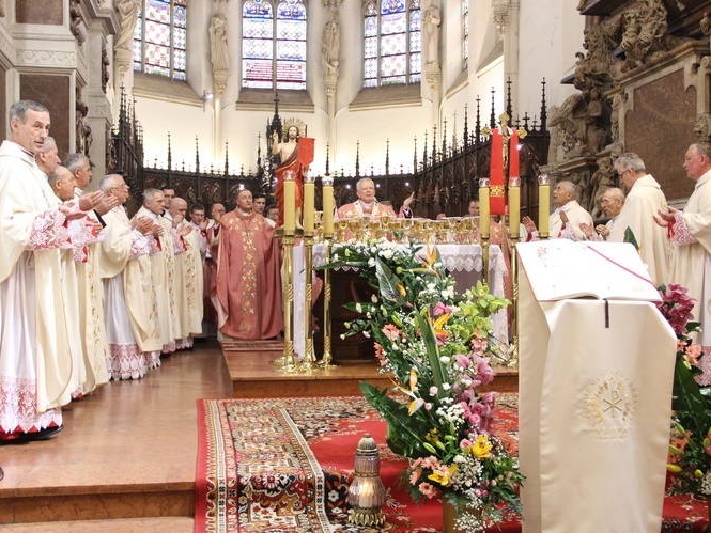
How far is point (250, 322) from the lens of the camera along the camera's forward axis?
28.6ft

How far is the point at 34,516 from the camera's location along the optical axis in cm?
348

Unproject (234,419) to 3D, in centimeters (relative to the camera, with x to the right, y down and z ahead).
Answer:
(-72, 91, 479)

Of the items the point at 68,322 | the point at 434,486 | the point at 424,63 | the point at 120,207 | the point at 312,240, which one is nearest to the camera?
the point at 434,486

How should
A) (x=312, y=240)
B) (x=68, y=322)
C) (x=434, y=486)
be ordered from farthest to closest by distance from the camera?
1. (x=312, y=240)
2. (x=68, y=322)
3. (x=434, y=486)

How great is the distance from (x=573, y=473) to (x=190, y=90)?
19.0 meters

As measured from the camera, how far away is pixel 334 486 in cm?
361

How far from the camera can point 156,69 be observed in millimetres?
19988

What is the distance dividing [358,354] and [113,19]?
828 centimetres

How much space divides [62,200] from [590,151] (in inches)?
294

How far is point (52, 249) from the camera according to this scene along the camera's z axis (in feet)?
14.5

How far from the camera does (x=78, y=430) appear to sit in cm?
458

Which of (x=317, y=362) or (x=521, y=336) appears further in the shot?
(x=317, y=362)

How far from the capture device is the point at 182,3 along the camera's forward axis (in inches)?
804

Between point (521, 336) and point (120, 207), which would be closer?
point (521, 336)

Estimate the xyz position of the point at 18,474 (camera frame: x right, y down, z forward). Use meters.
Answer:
(-1.53, 0.94, 3.63)

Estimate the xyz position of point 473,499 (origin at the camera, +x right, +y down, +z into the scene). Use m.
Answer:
(0.44, 0.87, 2.98)

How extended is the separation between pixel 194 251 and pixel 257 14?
45.4 ft

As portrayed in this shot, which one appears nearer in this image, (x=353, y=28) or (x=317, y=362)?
(x=317, y=362)

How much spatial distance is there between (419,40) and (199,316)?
44.3 feet

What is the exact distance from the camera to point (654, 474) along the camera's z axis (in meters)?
3.00

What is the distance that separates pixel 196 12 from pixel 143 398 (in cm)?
1678

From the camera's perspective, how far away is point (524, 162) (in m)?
12.5
